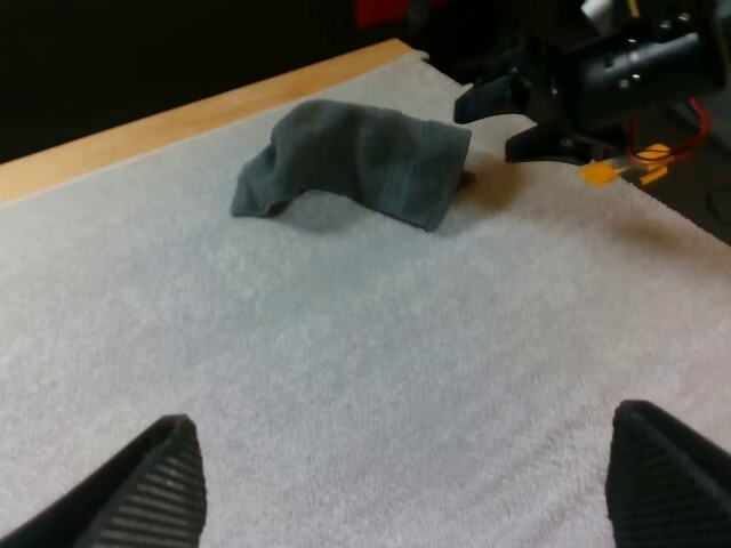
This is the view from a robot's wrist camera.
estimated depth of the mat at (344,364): 52.1 cm
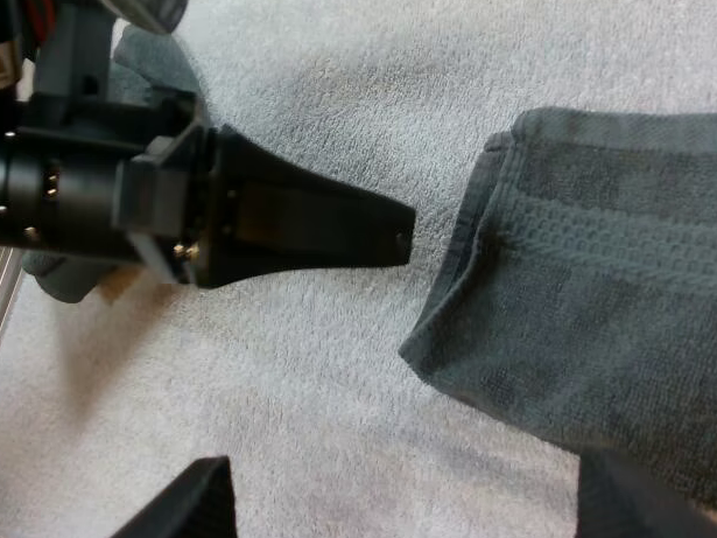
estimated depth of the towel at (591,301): 31.8 cm
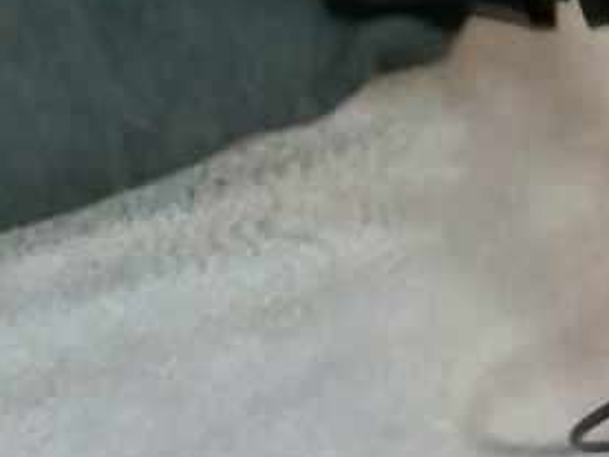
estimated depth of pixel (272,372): 43.7 cm
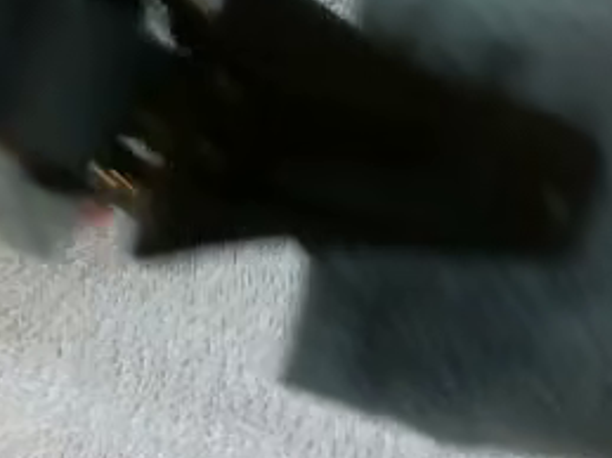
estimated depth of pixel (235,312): 39.6 cm
